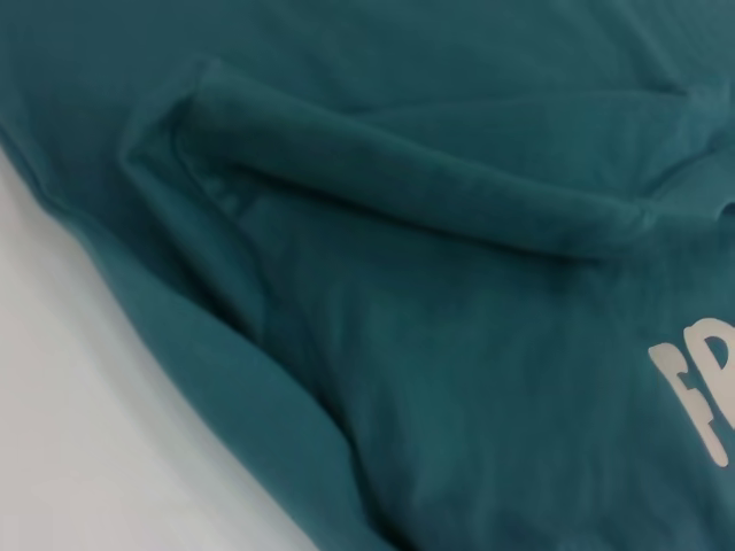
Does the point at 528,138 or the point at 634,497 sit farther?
the point at 528,138

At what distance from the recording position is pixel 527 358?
0.25m

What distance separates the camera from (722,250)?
0.32 meters

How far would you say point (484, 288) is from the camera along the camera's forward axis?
10.15 inches

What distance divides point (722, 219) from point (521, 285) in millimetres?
122

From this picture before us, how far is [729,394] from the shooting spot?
277 mm

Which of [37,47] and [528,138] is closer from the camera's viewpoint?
[37,47]

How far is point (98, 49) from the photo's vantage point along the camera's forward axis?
24.2 cm

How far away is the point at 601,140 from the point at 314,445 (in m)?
0.20

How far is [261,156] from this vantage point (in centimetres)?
24.2

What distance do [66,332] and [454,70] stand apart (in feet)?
0.64

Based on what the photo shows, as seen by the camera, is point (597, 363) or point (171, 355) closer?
point (171, 355)

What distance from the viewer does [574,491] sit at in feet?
0.76

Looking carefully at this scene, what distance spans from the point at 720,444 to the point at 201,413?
0.628 feet

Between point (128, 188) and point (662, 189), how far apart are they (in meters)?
0.23

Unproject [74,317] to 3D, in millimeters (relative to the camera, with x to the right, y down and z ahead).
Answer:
(-82, 11, 202)

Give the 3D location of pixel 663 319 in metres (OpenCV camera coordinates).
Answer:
(0.121, 0.016, 0.283)

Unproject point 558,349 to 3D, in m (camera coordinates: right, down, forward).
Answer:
(0.073, 0.026, 0.257)

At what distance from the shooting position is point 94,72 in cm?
23.8

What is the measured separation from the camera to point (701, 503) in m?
0.25
